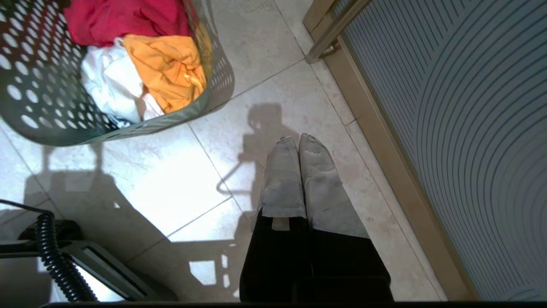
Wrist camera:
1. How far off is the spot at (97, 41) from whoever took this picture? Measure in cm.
Its depth is about 48 cm.
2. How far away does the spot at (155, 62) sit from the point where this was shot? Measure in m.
Somewhere near 0.48 m.
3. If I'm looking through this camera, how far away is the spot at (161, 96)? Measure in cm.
Maybe 50 cm.
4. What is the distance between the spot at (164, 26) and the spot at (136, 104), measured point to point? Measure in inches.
Estimated: 6 in.
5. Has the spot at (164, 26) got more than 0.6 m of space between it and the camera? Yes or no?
No.
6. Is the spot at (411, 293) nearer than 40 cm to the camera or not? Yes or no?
No.
